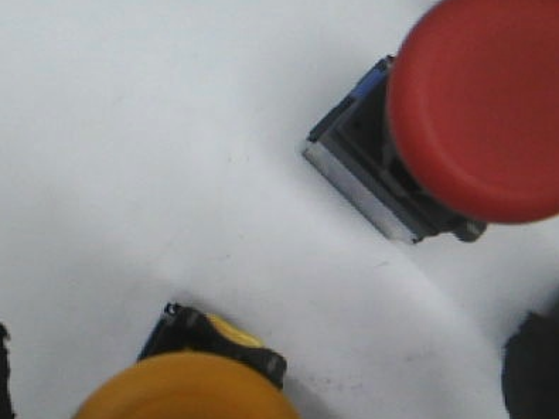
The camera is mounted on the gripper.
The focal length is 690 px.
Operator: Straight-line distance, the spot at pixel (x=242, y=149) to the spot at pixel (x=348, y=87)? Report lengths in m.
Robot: Approximately 0.033m
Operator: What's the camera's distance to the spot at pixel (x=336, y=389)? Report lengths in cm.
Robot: Approximately 17.7cm
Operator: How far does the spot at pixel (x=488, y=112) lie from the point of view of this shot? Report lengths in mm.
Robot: Approximately 108mm
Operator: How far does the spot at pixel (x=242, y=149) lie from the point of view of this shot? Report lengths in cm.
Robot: Approximately 17.8cm
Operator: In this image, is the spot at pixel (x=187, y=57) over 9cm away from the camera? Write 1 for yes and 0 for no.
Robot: 1
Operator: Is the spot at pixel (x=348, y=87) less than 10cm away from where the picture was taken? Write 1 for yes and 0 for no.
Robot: 0
